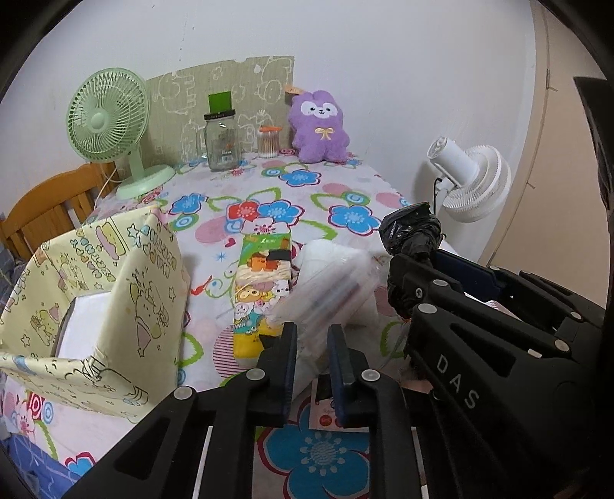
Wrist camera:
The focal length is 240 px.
Input: Is it the spot at 391,157 or the spot at 481,425 that's closer to the camera?
Output: The spot at 481,425 is closest.
Input: Need depth of the spot at 257,295 from the camera. Report lengths in millimeters.
Output: Looks like 197 mm.
Input: What is the distance between the camera and the spot at 404,303? Report lengths in millimeters.
Output: Depth: 140 mm.
Input: How far is the spot at 481,425 away from the spot at 257,295? Report lengths in millimeters.
Output: 183 mm or so.
Input: Could you tell me how far apart the spot at 160,223 and the spot at 259,294 really are? Report lengths in millimeters.
Output: 107 mm
Input: how about the spot at 160,223, is it farther than 330 mm from the camera
(yes/no)
Output: no
Input: Please determine how far apart the spot at 404,303 and the spot at 391,157 are. Report lengths in millimeters.
Output: Somewhere around 705 mm.
Input: How far back from the lens is the spot at 259,294? Report lengths in millimeters.
Output: Its depth is about 198 mm.
